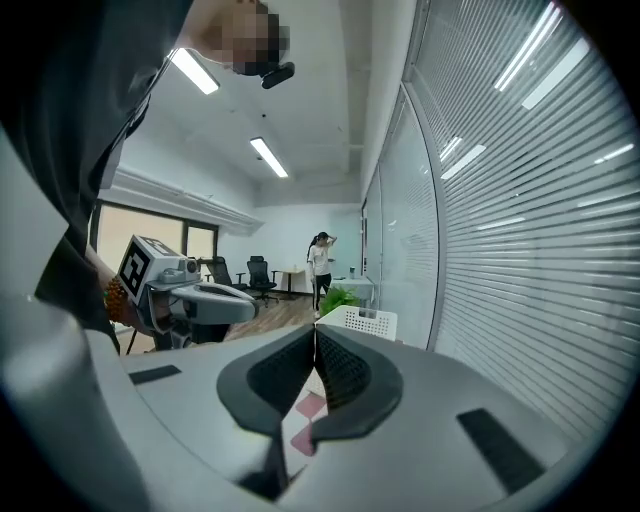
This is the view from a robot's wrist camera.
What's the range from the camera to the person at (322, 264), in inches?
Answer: 111.8 inches.
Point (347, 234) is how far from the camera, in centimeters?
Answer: 392.2 centimeters.
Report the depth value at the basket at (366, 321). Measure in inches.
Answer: 24.4 inches.
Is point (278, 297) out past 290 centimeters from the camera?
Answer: Yes.
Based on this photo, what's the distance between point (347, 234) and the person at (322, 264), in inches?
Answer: 57.6 inches.
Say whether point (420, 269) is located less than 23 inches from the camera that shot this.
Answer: No.
